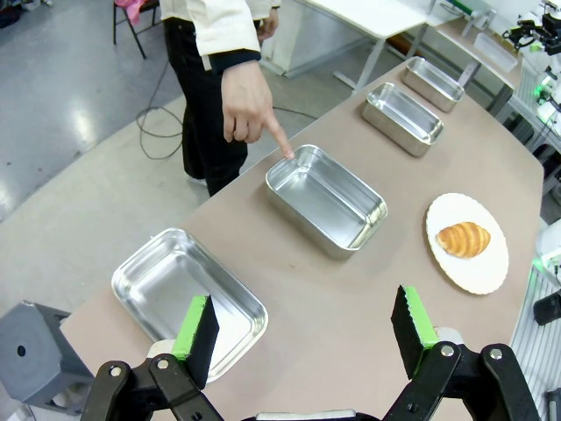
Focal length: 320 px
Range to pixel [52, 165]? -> 147.3 cm
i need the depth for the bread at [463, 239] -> 52.2 cm
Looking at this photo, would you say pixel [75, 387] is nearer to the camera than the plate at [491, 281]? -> no
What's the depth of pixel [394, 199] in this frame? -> 58.7 cm
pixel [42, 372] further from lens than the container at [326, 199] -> yes
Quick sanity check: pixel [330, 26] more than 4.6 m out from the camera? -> no
